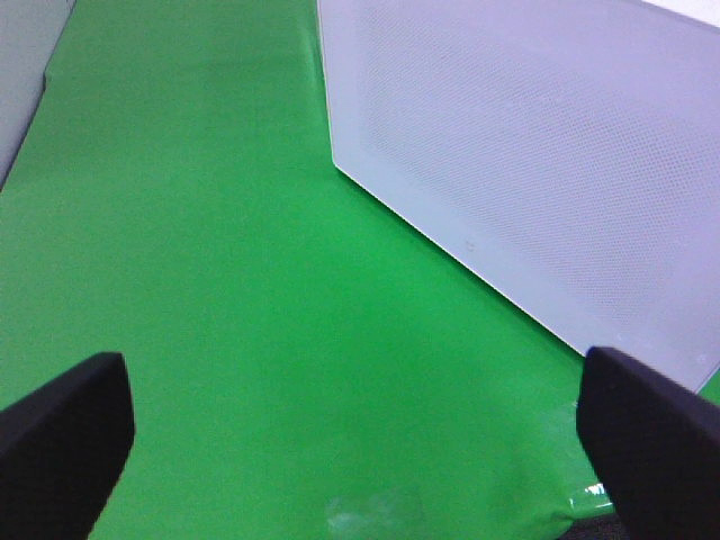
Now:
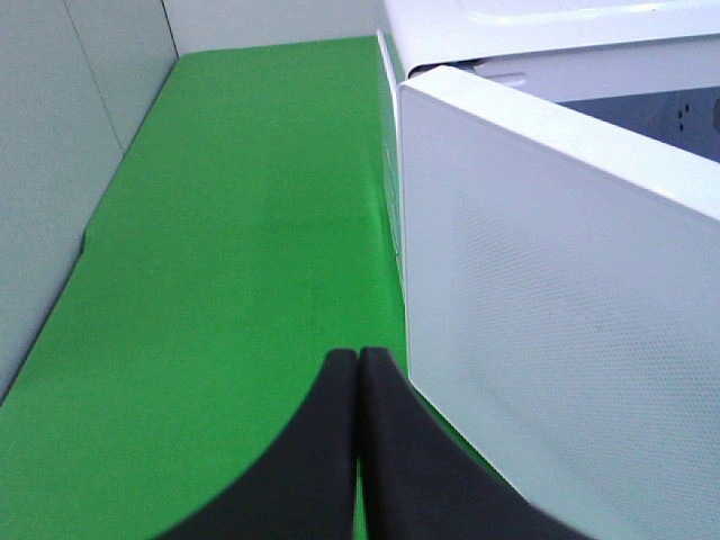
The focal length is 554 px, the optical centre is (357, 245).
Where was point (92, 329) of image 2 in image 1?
[65, 145]
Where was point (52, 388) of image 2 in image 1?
[37, 187]
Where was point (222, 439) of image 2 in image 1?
[186, 212]
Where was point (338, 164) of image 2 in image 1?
[274, 14]
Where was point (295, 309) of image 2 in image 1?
[241, 126]
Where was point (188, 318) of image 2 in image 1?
[148, 135]
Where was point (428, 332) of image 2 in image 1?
[342, 102]
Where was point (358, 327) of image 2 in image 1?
[294, 136]
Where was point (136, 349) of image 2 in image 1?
[106, 157]
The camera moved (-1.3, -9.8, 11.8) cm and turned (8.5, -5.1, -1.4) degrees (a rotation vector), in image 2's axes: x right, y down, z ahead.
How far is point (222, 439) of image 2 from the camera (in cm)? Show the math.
Match in image 1: (186, 212)
Lens distortion: small
Corrected for the turn = (186, 212) rotated by (-8.5, 5.1, 1.4) degrees = (238, 291)
Shift in y = 291 - 439 = -148 px
Pixels from centre = 291 - 245 = 46 px
Depth = (focal length × move down - pixels from centre × move ahead) / shift = (554 × (-9.8) - 46 × 11.8) / (-148) = (-5429.2 - 542.8) / (-148) = -5972 / (-148) = 40.4 cm
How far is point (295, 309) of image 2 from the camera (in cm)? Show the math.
Match in image 1: (241, 126)
Lens distortion: small
Corrected for the turn = (241, 126) rotated by (-8.5, 5.1, 1.4) degrees = (295, 209)
Shift in y = 209 - 309 = -100 px
Pixels from centre = 209 - 245 = -36 px
Depth = (focal length × move down - pixels from centre × move ahead) / shift = (554 × (-9.8) - (-36) × 11.8) / (-100) = (-5429.2 - (-424.8)) / (-100) = -5004.4 / (-100) = 50.0 cm
